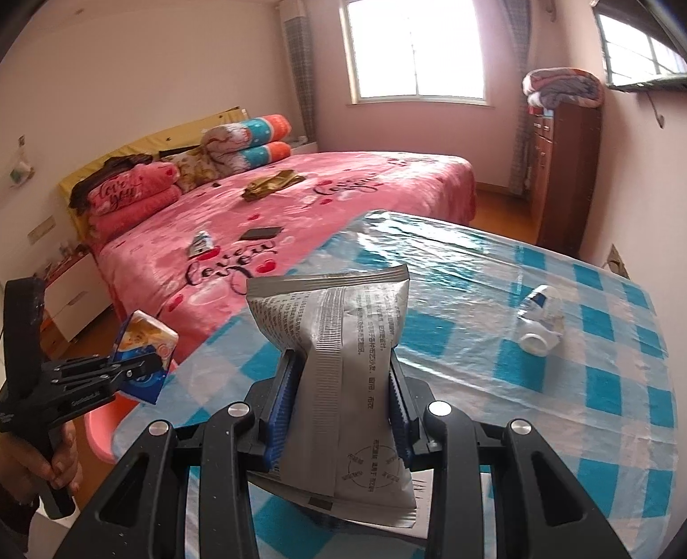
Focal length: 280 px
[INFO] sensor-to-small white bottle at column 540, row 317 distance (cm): 25
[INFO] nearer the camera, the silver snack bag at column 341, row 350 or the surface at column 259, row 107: silver snack bag at column 341, row 350
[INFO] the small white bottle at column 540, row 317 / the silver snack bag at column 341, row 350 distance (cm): 27
